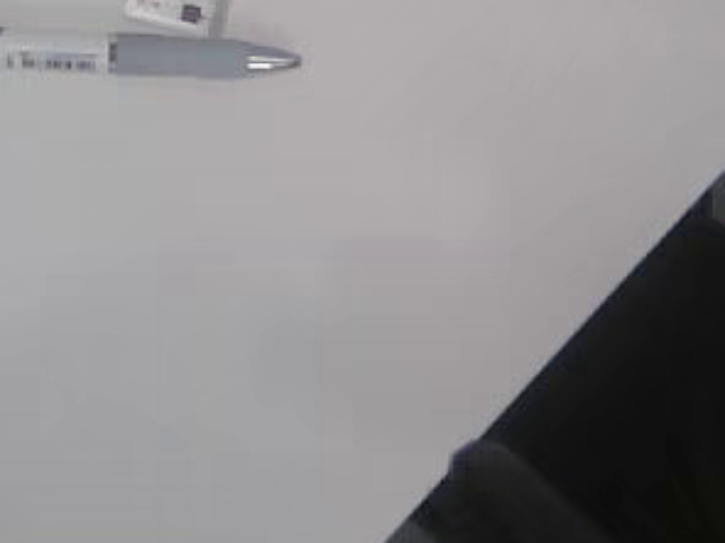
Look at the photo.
The range from the camera to the blue pen at <28, 47> is three hundred twenty-six millimetres.
The range from the camera to the spot at <535, 336> is three hundred seventy-seven millimetres.
The range from the camera to the spot at <677, 179> is three hundred eighty-two millimetres.
The range from the camera to the spot at <312, 248> is three hundred fifty-nine millimetres.
The range from the camera to the spot at <20, 165> is three hundred thirty-eight millimetres.
